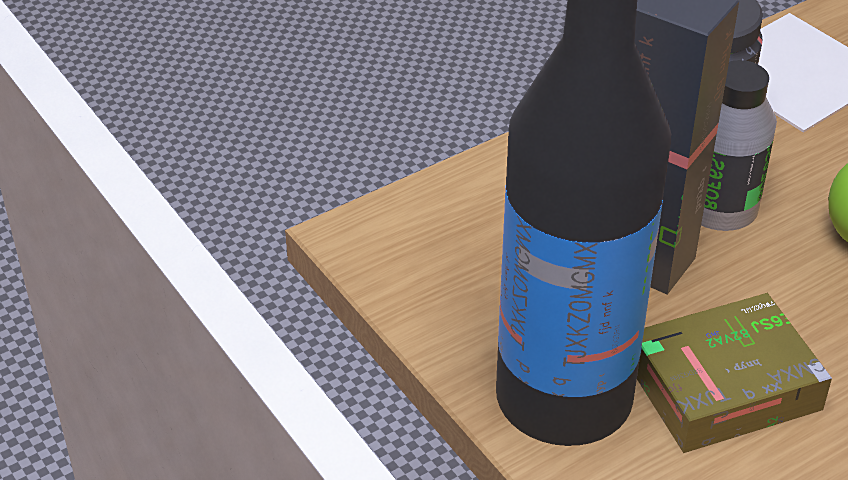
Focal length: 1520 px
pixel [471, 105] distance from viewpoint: 2.529 meters
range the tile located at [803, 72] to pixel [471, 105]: 1.497 meters
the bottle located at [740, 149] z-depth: 0.890 meters
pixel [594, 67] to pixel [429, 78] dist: 1.927 meters
